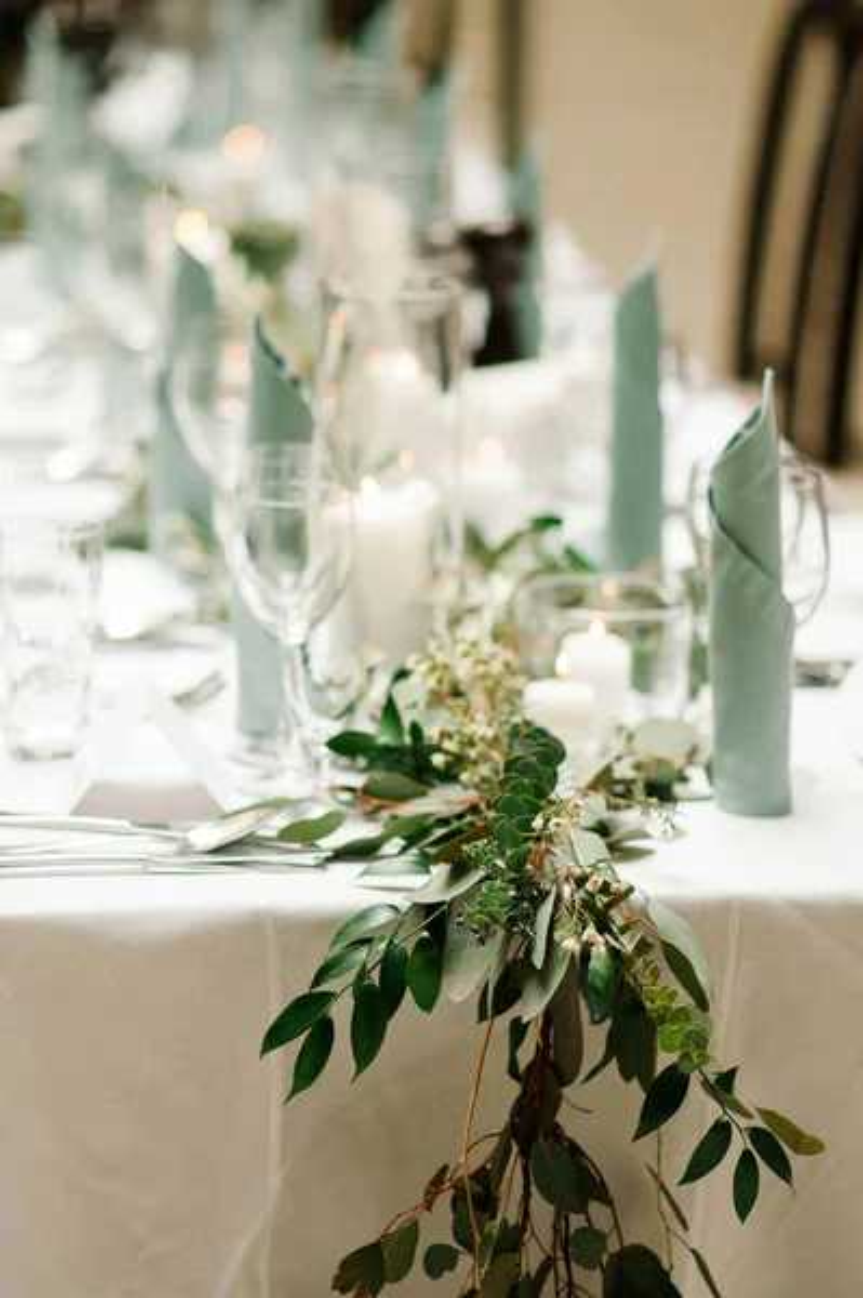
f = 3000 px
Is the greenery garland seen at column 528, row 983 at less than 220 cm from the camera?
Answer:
yes
